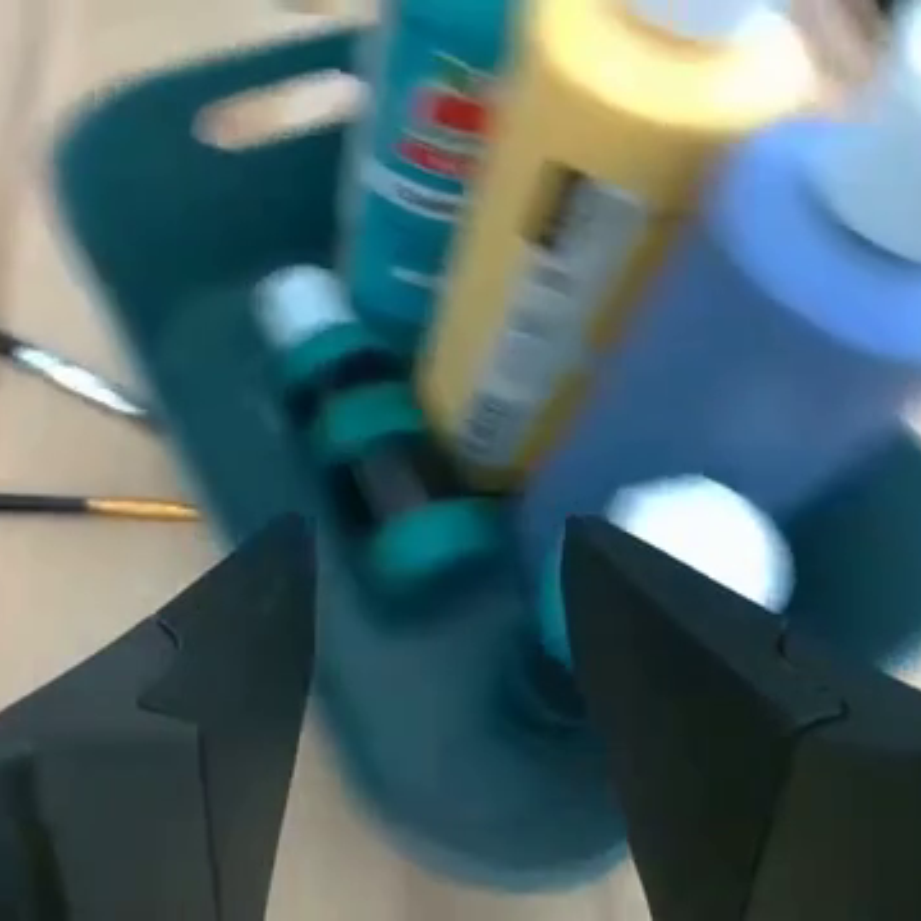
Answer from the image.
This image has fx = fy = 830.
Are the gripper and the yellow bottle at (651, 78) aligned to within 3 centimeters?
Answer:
No
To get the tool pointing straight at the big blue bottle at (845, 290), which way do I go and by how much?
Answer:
That's 5.4 centimeters to the right and 3.8 centimeters up.
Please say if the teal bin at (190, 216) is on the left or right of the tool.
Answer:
It's left for the teal bin at (190, 216).
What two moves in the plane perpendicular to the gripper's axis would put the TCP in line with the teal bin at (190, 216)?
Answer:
The sideways and vertical offset from the gripper's axis to the teal bin at (190, 216) is 6.5 centimeters to the left and 3.8 centimeters up.
